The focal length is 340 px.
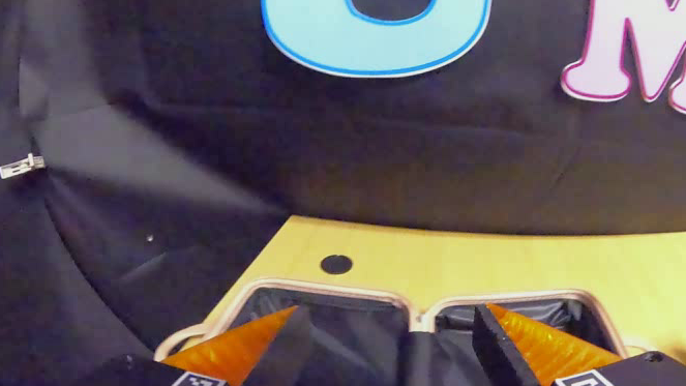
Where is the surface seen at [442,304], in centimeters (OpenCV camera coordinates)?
(11.1, 15.2, 36.3)

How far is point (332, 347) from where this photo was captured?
32.2 centimetres

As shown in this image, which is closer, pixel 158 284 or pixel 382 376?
pixel 382 376

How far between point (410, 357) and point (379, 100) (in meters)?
0.340

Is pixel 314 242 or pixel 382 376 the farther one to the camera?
pixel 314 242

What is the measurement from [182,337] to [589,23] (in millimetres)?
642

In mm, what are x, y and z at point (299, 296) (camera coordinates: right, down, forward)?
(-57, 144, 394)

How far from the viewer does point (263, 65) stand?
401 millimetres

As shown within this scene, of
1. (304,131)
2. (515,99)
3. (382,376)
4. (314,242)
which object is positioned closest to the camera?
(382,376)

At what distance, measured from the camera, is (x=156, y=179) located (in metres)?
0.540

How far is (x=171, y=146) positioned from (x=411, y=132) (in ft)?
1.328

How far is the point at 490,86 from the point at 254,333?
38.2 cm

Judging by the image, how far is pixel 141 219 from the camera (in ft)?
1.817

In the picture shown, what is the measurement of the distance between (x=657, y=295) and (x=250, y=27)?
0.769 m

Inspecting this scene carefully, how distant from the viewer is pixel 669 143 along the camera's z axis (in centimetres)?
32.5

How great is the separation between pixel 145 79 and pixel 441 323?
1.919ft

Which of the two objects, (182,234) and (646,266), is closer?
(646,266)

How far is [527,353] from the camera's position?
92 mm

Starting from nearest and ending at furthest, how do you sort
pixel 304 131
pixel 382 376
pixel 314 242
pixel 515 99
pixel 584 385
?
pixel 584 385, pixel 382 376, pixel 515 99, pixel 304 131, pixel 314 242

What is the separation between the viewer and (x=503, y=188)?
0.468 meters

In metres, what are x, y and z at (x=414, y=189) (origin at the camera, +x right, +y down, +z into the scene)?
(0.110, -0.005, 0.514)

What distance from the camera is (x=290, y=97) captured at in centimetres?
43.2

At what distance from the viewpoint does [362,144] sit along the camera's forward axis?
0.469m
